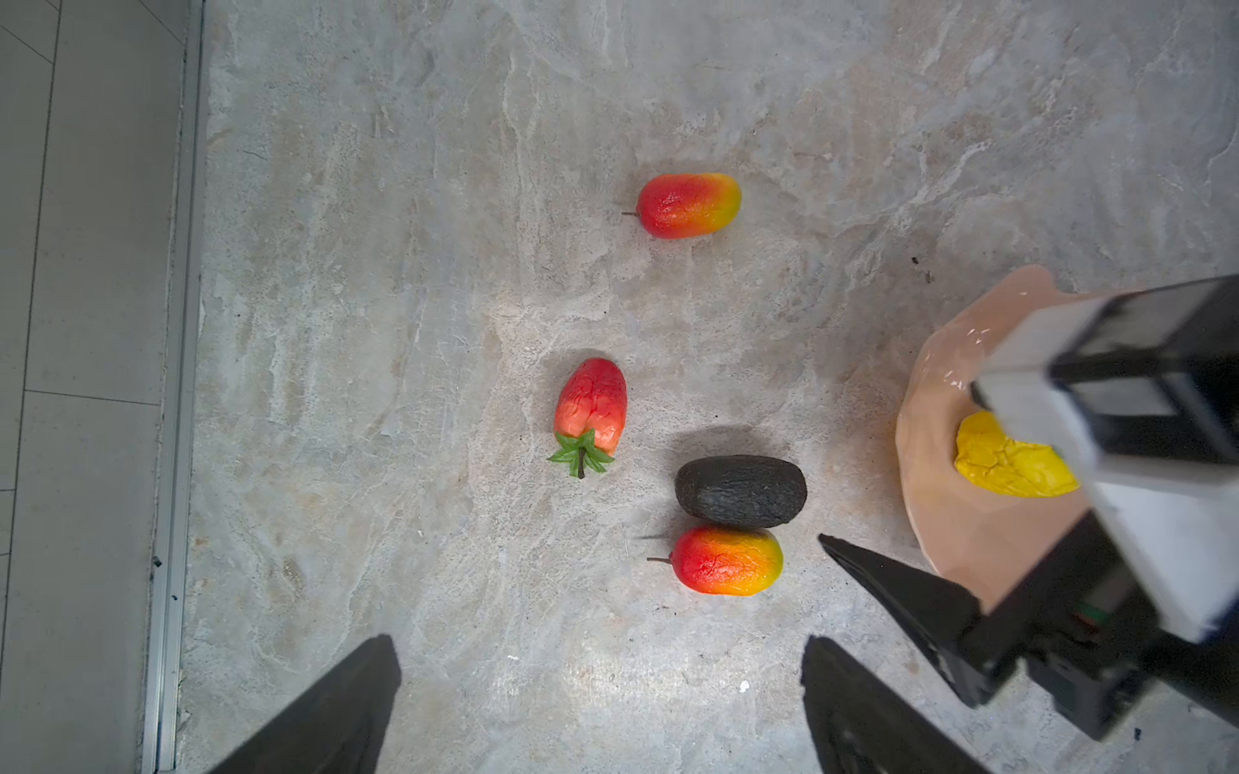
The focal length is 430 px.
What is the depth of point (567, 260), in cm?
34.6
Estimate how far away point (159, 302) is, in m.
0.339
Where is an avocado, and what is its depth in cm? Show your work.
Position in the image: (742, 490)
Endpoints: (675, 491), (806, 491)
Apparent span = 806 - 675 = 131 px
True span ≈ 9.1 cm
Depth = focal length × true span / apparent span = 430 × 9.1 / 131 = 29.9 cm
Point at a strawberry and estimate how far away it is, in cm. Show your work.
Position in the image: (591, 412)
Endpoints: (573, 475), (606, 360)
Apparent span = √((606 - 573)² + (475 - 360)²) = 120 px
True span ≈ 8.2 cm
Depth = focal length × true span / apparent span = 430 × 8.2 / 120 = 29.4 cm
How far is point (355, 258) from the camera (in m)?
0.335
